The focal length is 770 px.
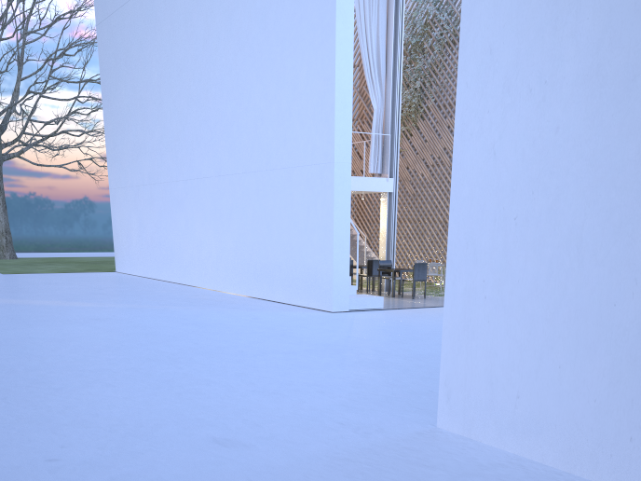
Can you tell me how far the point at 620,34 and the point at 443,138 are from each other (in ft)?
31.8

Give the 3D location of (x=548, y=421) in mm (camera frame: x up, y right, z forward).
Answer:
(-628, 827, 2723)

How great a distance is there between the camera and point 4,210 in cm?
1922

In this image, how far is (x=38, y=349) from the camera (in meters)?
5.40

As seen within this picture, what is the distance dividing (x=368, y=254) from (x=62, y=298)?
5.69 metres

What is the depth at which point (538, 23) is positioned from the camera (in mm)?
2905

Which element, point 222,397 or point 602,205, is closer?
point 602,205

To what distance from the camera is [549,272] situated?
9.11ft

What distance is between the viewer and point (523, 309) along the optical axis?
9.43 feet

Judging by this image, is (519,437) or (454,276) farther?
(454,276)

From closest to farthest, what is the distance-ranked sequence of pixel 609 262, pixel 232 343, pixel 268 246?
pixel 609 262
pixel 232 343
pixel 268 246

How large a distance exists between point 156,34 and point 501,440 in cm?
1008

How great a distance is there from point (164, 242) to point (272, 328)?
5876 mm

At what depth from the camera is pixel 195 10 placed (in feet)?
35.2

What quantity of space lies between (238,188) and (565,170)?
7251 mm

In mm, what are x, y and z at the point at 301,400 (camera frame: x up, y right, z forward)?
(-766, -97, 3797)

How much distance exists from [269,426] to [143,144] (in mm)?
10008

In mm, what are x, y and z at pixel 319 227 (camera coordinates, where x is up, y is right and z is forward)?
(101, -13, 8140)

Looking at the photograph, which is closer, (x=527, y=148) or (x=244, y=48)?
(x=527, y=148)

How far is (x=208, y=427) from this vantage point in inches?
127

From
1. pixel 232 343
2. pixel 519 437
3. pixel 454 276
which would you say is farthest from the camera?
pixel 232 343

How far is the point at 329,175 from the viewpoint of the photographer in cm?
797

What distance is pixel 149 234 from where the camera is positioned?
12723mm
